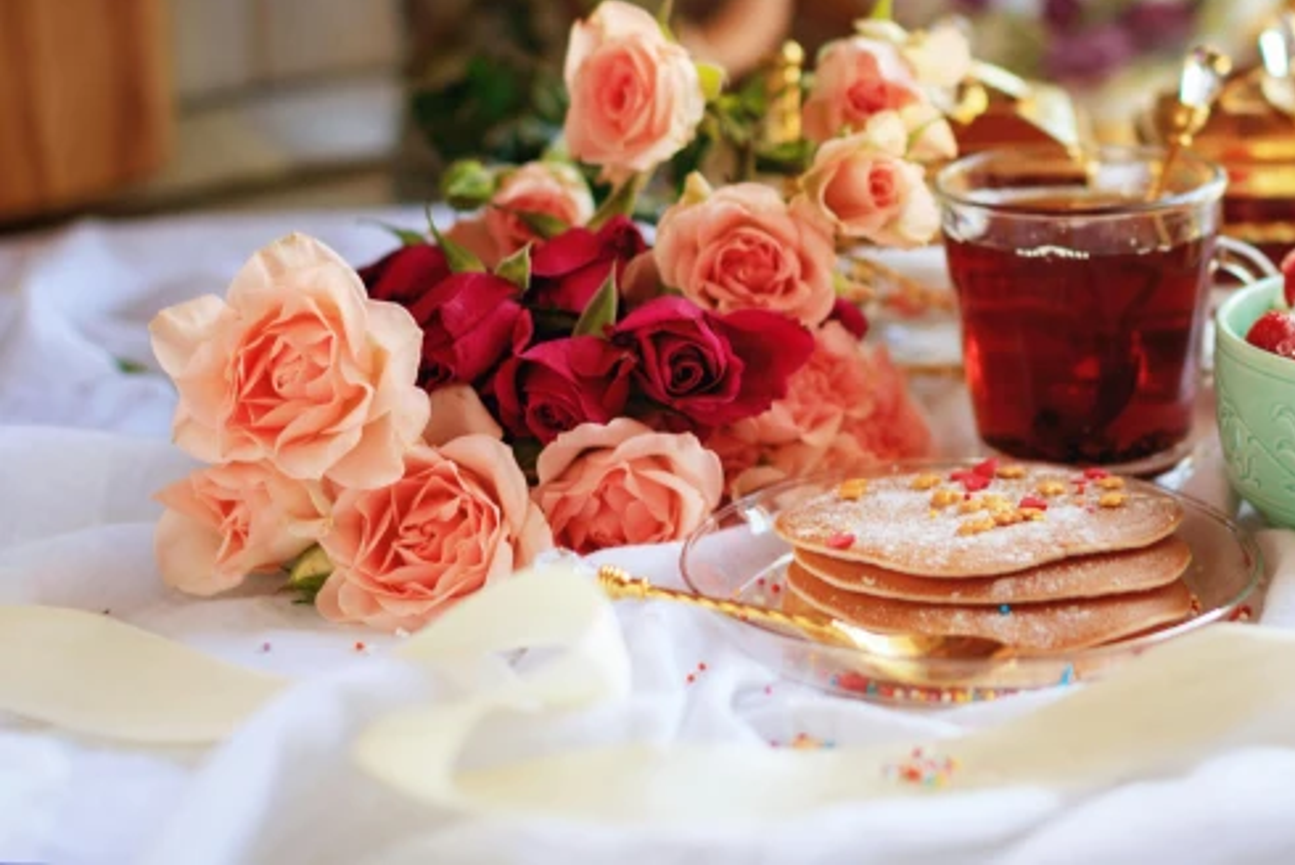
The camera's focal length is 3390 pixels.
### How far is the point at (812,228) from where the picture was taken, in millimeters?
approximately 993 mm

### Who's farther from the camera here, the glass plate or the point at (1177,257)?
the point at (1177,257)

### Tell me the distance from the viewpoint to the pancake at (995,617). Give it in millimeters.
approximately 883 mm

